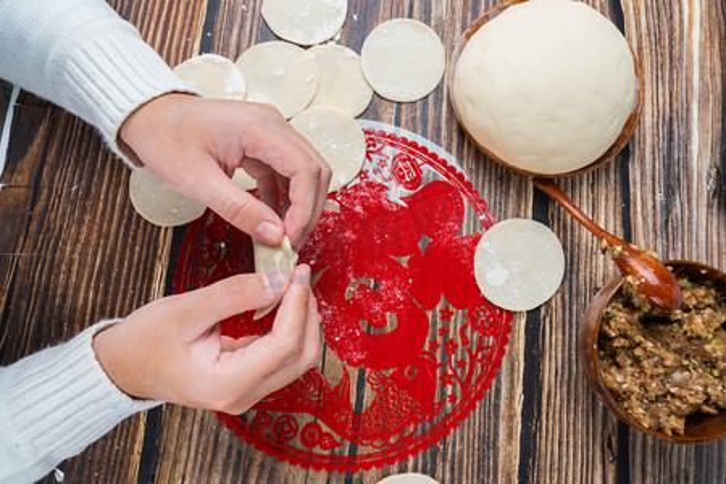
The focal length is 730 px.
the wooden spoon at (625, 255) len: 153 mm
viewer distance to the wooden spoon at (625, 255): 602 mm
the round red tray at (375, 312)_width: 300 mm
